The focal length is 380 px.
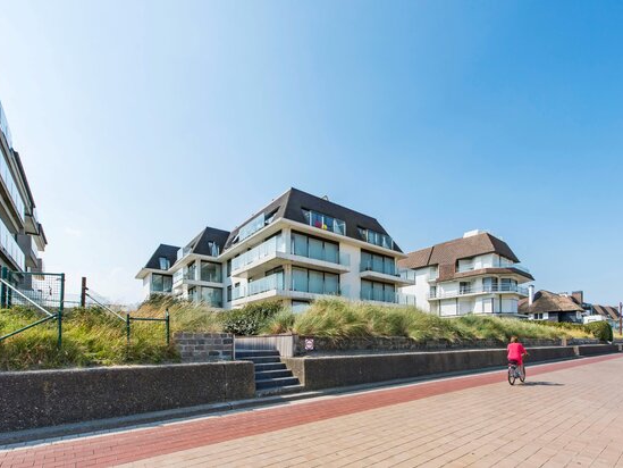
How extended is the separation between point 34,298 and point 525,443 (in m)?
10.1

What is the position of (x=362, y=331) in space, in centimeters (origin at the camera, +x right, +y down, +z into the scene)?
(170, 322, 1261)

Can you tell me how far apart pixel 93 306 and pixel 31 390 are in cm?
356

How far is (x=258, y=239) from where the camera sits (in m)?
30.3

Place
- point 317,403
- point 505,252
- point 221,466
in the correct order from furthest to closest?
point 505,252 → point 317,403 → point 221,466

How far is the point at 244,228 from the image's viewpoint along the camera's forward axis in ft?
106

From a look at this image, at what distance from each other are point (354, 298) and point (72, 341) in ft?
80.0

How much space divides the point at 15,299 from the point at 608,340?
4722 centimetres

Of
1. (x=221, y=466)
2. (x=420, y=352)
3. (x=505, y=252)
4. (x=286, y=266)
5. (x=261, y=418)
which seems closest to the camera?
(x=221, y=466)

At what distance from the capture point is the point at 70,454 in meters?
5.07

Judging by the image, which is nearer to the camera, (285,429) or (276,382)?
(285,429)

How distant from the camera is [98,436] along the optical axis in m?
5.82

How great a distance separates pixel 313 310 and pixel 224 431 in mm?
6790

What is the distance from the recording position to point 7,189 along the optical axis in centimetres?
1818

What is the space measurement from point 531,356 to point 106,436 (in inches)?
798

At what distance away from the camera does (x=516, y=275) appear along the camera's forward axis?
43.4m

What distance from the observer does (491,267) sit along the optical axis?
43.1 meters

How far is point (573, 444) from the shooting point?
547cm

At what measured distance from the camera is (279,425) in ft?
21.2

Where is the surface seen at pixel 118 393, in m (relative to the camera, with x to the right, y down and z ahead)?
(-3.31, 2.74, 6.68)

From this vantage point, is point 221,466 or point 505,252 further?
point 505,252

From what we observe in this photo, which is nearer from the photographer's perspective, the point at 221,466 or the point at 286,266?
the point at 221,466

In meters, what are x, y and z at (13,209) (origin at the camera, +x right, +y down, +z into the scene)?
(-15.63, -1.27, 20.56)
